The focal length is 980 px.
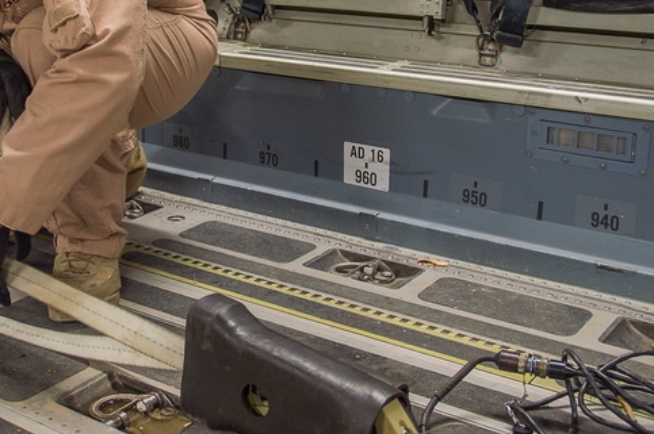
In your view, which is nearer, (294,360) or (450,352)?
(294,360)

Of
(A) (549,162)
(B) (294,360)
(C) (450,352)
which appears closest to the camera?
(B) (294,360)

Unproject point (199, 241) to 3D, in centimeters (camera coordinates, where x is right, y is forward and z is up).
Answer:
(-49, 376, -9)

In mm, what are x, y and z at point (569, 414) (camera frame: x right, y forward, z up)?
(617, 2579, -502)

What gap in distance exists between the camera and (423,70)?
375 cm

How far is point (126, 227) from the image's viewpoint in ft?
12.7

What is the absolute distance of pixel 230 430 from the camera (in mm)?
2419

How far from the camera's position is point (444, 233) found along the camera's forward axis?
365cm

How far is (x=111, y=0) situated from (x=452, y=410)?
138cm

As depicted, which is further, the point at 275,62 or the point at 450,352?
the point at 275,62

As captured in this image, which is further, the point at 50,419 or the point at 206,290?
the point at 206,290

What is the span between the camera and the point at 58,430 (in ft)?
7.92

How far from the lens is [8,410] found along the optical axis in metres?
2.50

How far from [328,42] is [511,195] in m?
1.19

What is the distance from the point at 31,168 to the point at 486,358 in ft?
4.25

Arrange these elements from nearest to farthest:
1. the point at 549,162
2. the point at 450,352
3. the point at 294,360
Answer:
the point at 294,360, the point at 450,352, the point at 549,162

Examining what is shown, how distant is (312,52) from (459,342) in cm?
175

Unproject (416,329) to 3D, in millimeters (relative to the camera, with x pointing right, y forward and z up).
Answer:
(272, 3053, -342)

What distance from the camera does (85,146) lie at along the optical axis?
8.28 feet

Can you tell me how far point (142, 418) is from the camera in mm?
2523

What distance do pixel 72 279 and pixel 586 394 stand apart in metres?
1.64

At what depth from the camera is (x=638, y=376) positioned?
271cm

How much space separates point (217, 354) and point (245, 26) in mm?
2442
